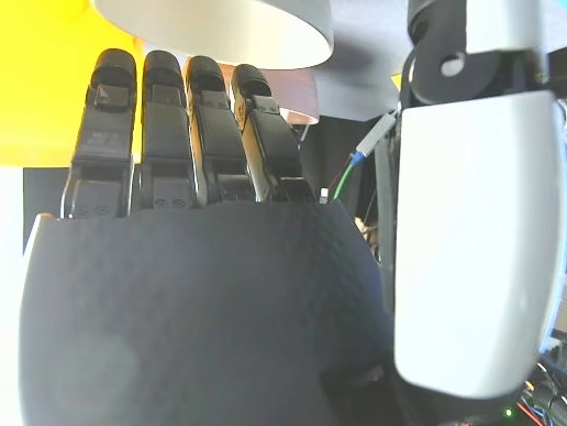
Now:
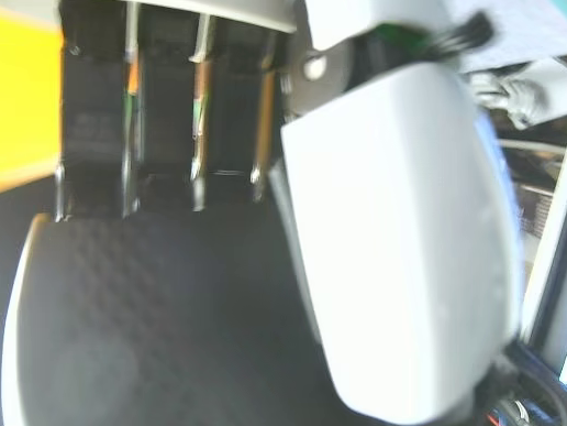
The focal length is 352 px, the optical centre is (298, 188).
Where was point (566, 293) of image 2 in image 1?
out of view
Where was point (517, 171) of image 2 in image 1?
out of view
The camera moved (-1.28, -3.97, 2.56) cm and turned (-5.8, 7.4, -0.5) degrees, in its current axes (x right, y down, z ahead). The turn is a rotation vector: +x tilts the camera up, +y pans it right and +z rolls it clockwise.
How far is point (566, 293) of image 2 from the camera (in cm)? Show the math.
Match in image 1: out of view, so can't triangulate
Depth ≈ 40.4 cm
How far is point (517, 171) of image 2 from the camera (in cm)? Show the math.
Match in image 1: out of view, so can't triangulate
Depth ≈ 190.2 cm
